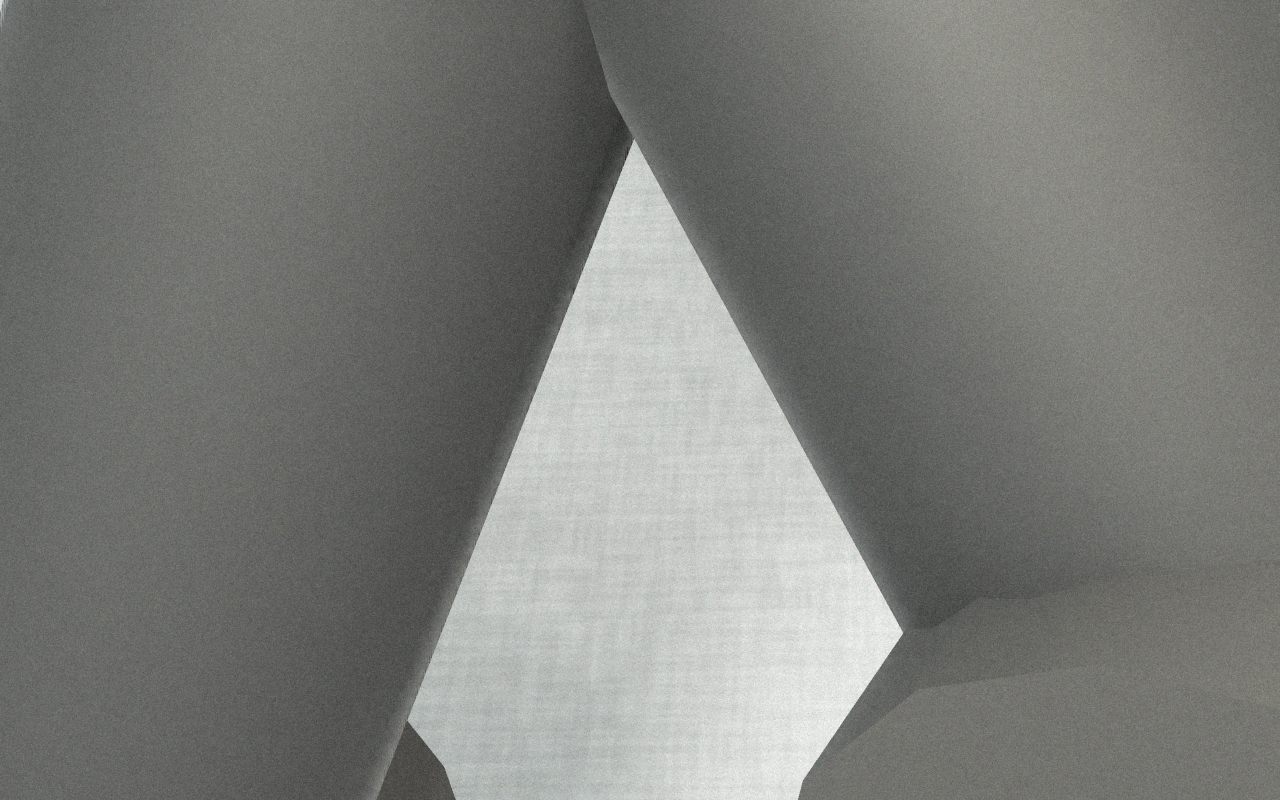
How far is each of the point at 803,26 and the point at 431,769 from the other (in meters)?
0.18

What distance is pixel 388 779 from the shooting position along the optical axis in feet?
1.37

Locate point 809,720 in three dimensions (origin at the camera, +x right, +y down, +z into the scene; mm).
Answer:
(39, 74, 647)

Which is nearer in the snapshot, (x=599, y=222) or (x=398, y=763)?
(x=599, y=222)

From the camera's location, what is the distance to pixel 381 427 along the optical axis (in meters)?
0.32

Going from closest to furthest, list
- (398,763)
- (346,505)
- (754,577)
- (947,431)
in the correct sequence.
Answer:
(947,431)
(346,505)
(398,763)
(754,577)

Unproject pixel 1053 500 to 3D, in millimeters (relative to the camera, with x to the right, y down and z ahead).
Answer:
(44, 11, 297)

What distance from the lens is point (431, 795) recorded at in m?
0.42

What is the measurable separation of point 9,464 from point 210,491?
2.5 cm

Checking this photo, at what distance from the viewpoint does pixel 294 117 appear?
299 mm

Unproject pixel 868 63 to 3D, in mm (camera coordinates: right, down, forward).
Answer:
(23, -34, 281)

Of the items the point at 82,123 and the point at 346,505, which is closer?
the point at 82,123

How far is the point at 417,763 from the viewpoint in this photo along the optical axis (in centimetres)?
42.1

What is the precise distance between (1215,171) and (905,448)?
0.146 feet

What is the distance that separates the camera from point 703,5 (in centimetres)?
28.4

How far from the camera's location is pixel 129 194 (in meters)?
0.31

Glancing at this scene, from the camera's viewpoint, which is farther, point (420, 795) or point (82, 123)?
point (420, 795)

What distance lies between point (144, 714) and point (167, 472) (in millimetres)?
35

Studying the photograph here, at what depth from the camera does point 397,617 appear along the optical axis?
1.146 ft

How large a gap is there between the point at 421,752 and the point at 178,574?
0.10 metres

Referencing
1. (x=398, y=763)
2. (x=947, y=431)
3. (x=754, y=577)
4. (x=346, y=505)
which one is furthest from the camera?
(x=754, y=577)

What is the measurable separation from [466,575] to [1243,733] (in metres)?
0.44

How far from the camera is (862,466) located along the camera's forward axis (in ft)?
1.02
